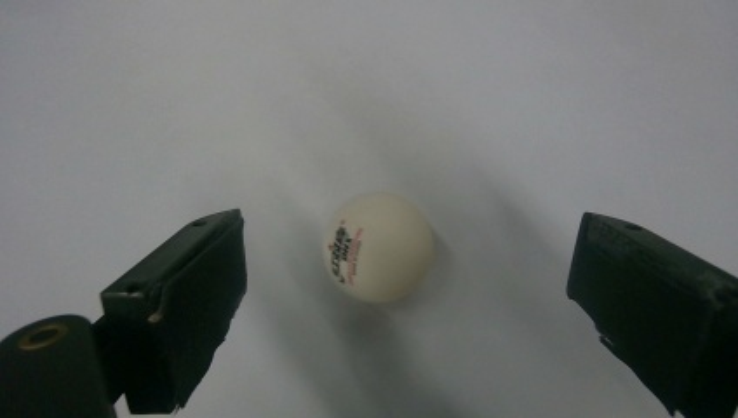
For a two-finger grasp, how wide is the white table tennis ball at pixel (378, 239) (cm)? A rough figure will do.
4
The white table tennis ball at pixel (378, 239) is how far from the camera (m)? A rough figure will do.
0.12
